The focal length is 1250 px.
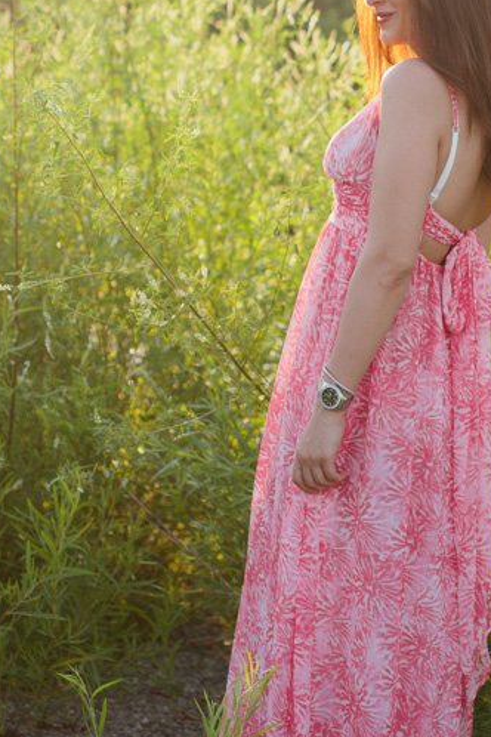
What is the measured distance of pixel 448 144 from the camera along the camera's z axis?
7.33ft

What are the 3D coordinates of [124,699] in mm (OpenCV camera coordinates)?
(-275, 763, 3111)

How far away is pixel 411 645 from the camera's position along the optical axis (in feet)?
7.87

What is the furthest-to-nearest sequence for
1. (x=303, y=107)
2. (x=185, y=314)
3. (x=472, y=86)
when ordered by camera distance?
1. (x=303, y=107)
2. (x=185, y=314)
3. (x=472, y=86)

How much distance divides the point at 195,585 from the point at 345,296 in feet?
4.47

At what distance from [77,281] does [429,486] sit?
1.15m

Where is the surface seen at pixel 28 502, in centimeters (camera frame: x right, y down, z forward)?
(-46, 28, 279)

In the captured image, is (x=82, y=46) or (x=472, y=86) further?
(x=82, y=46)

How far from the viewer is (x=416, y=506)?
239 centimetres

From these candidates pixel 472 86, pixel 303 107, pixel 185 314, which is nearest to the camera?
pixel 472 86

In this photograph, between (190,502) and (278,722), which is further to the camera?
(190,502)

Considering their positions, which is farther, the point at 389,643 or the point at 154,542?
the point at 154,542

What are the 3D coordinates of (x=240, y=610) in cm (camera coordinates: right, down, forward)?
(-1, 48, 262)

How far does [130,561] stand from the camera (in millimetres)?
3080

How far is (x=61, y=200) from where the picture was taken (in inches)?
118

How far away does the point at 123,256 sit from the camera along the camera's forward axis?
308 cm

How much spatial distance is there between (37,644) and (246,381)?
748 millimetres

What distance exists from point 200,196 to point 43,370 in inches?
24.0

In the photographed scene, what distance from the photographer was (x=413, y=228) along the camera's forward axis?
2148 mm

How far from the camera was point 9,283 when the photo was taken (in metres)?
2.98

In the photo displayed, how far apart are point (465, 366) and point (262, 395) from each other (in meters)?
0.66

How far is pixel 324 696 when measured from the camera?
241 centimetres

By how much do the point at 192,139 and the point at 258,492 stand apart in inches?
34.8
